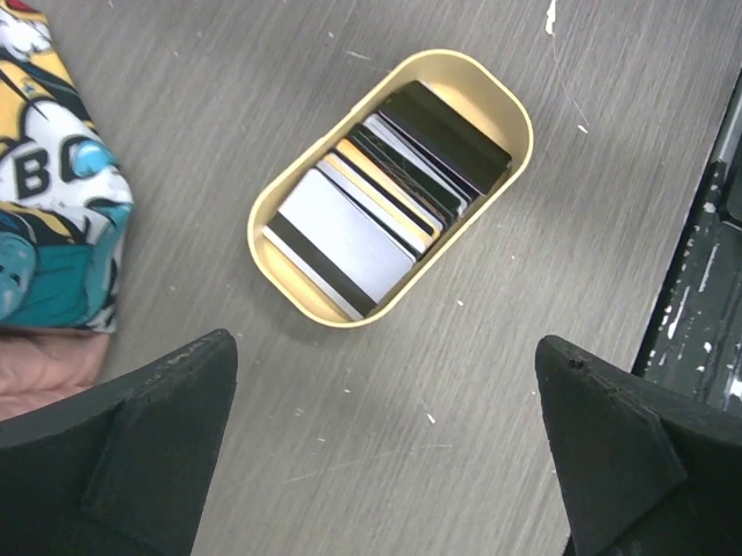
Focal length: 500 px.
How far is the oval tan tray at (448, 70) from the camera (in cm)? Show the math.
Actual size ≈ 19.3 cm
Opposite edges: (283, 293), (497, 79)
Apparent size = sqrt((497 - 283)^2 + (293 - 79)^2) = 303 px
Distance from the camera = focal length * actual size / apparent size = 500 * 19.3 / 303 = 31.8 cm
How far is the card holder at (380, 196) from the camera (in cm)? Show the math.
Actual size ≈ 19.2 cm
Opposite edges: (283, 293), (496, 81)
Apparent size = sqrt((496 - 283)^2 + (293 - 81)^2) = 301 px
Distance from the camera = focal length * actual size / apparent size = 500 * 19.2 / 301 = 31.9 cm
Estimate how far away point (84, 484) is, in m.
0.075
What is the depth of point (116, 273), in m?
0.306
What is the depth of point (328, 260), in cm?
31.3
